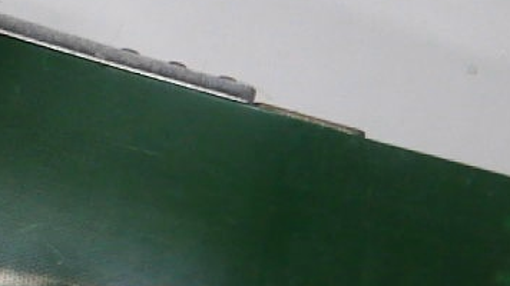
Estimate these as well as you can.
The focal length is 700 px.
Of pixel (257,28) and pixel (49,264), pixel (49,264) is higher.
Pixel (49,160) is 2.8 inches above the table.
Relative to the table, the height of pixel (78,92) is 2.8 inches.
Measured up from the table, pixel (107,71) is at 2.8 inches.
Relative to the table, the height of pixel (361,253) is 2.8 inches.
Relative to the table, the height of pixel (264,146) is 2.8 inches.
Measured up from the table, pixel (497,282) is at 2.8 inches.
